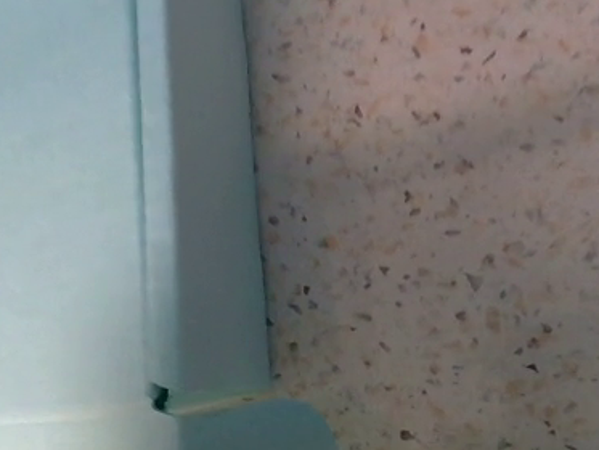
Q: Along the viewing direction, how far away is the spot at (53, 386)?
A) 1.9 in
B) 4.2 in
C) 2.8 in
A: B)
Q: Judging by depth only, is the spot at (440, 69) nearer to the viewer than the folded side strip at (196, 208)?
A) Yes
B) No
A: B)
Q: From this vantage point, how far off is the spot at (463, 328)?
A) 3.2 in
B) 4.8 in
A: B)
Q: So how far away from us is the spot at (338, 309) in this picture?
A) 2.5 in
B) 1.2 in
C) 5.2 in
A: C)
